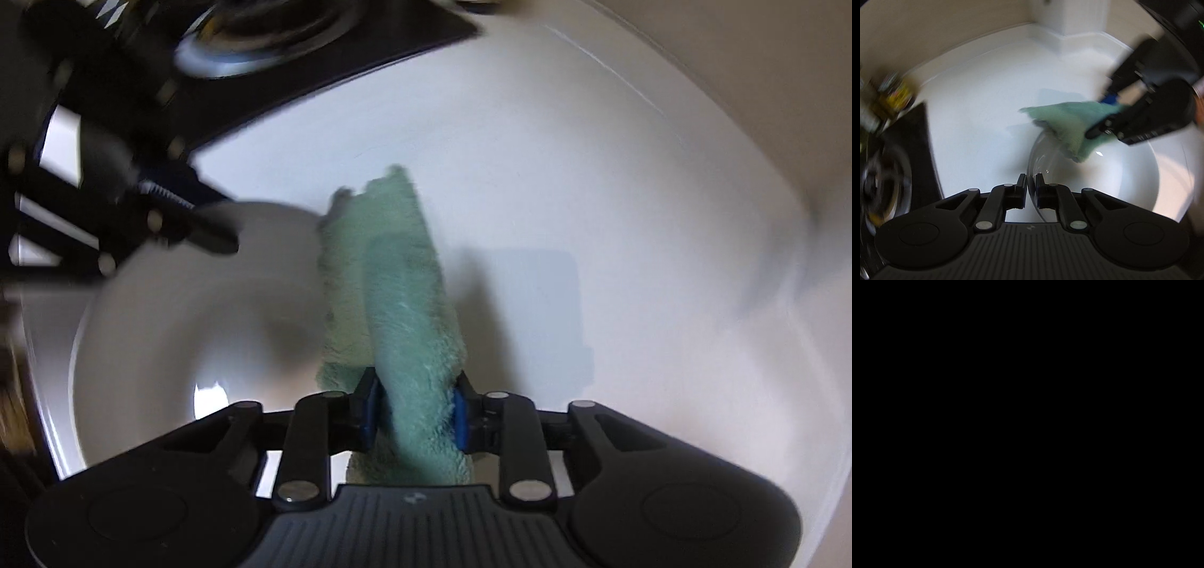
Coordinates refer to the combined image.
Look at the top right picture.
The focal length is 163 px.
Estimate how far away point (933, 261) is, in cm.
3.5
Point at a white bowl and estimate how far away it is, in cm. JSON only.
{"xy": [1129, 183], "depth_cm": 18.8}
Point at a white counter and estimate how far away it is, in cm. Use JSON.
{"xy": [980, 103], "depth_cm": 30.6}
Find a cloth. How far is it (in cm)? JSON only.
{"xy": [1066, 127], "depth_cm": 19.7}
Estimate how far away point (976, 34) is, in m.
0.35
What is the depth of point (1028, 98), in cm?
30.7
